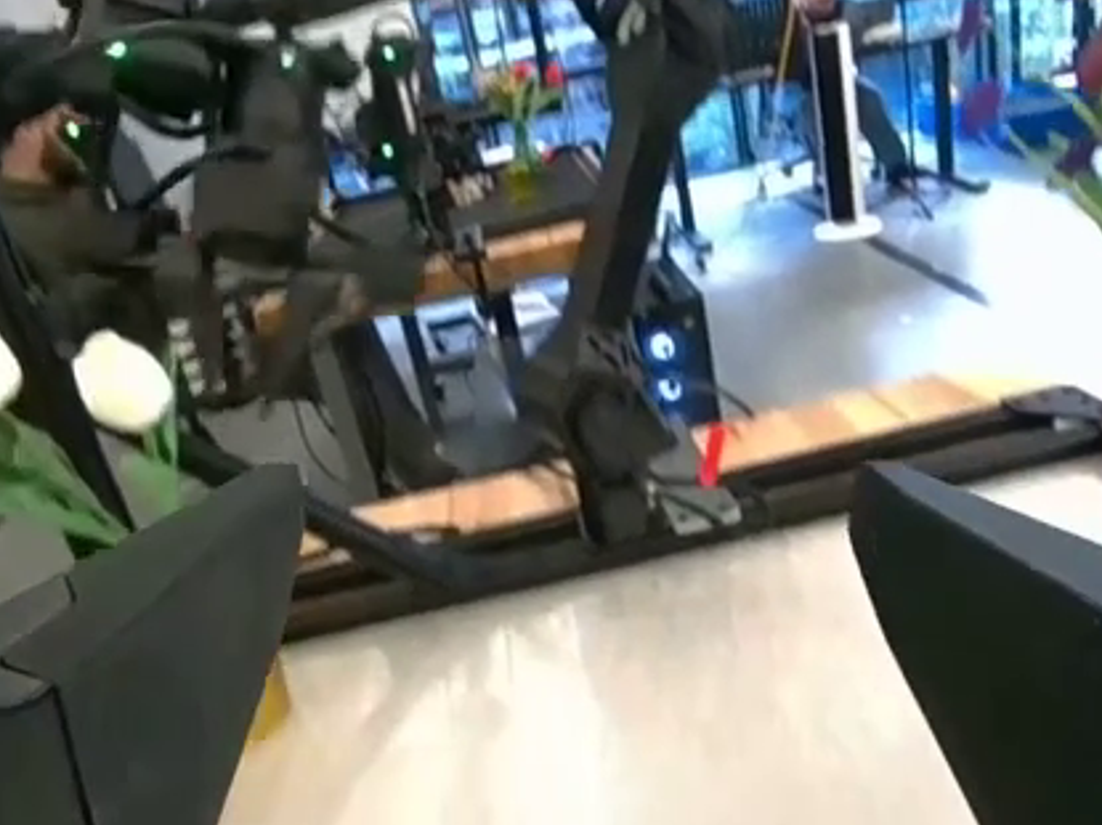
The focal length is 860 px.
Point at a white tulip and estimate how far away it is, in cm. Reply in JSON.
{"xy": [123, 378], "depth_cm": 36.7}
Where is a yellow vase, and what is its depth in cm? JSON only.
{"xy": [282, 714], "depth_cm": 56.9}
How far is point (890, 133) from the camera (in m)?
4.152
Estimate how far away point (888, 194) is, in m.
4.215
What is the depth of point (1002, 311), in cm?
286.5
